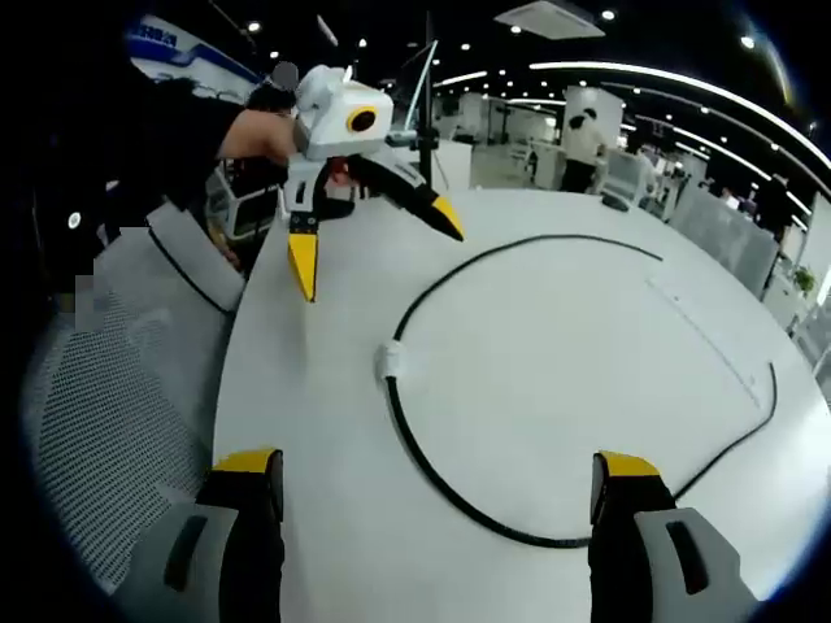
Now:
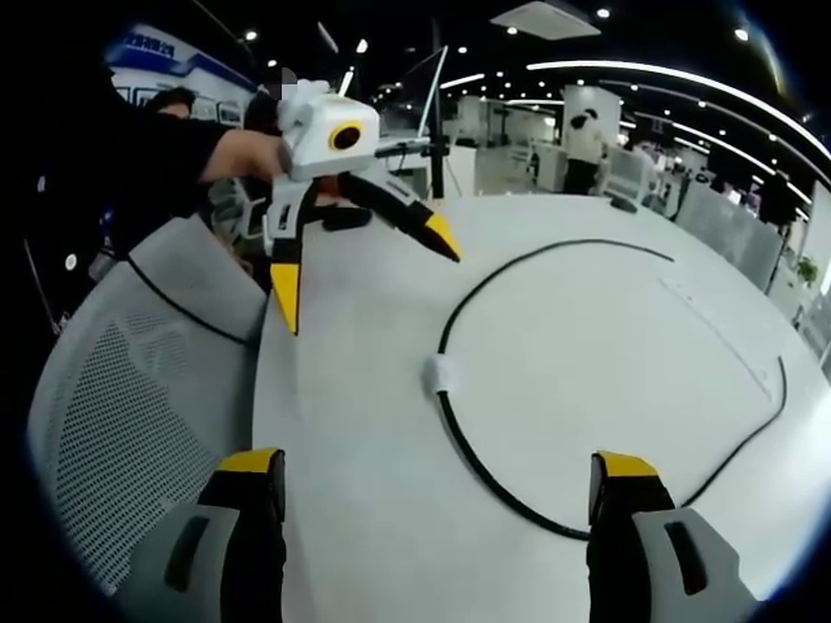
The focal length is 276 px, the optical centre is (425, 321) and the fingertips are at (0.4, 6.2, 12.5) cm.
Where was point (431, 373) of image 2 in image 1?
[382, 358]
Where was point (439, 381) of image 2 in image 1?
[388, 367]
